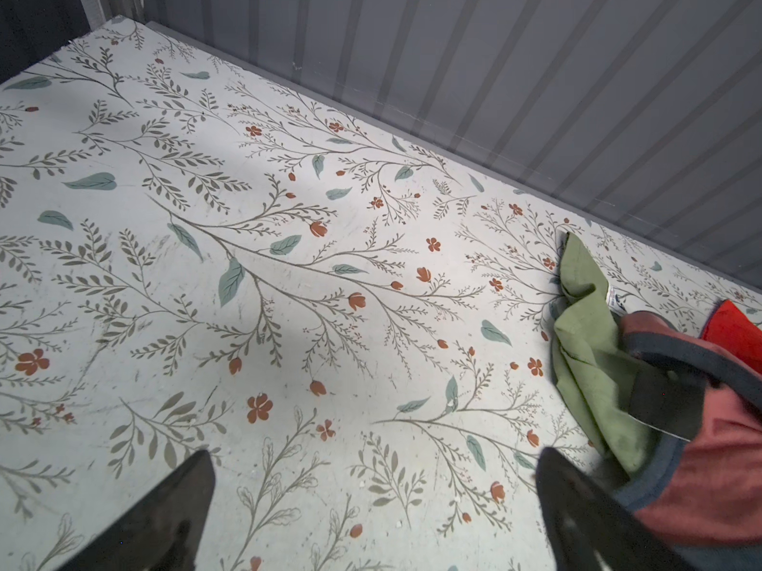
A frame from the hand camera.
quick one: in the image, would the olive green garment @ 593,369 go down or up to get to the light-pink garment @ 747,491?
down

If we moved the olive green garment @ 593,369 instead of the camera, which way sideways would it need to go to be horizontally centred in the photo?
left

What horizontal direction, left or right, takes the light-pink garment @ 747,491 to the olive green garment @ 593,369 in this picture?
left

